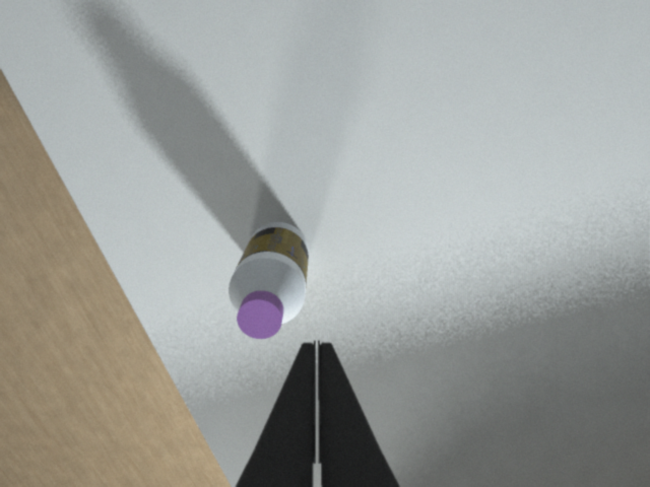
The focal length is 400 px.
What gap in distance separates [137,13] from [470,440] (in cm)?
53.4

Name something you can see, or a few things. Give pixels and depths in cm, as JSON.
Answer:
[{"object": "bottle", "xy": [270, 279], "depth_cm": 27.9}]

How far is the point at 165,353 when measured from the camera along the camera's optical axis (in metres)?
0.420

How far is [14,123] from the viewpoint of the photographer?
3.842 ft

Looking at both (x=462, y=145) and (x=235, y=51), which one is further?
(x=462, y=145)

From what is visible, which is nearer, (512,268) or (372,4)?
(372,4)

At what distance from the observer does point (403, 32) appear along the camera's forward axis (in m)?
0.313

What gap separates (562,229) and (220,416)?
15.84 inches

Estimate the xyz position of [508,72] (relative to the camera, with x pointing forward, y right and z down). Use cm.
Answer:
(32.4, 14.8, -13.8)

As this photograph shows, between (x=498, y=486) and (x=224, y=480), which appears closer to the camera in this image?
(x=498, y=486)

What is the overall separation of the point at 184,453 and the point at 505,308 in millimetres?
1644

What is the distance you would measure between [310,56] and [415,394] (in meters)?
0.354

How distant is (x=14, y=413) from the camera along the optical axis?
1557 millimetres

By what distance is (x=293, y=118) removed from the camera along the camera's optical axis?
1.101 ft

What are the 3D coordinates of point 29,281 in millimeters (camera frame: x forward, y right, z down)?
(1355, -995, 128)

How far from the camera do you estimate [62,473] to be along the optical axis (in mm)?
1672

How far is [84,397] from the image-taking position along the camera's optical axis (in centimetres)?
153.0

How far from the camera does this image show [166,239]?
0.374m
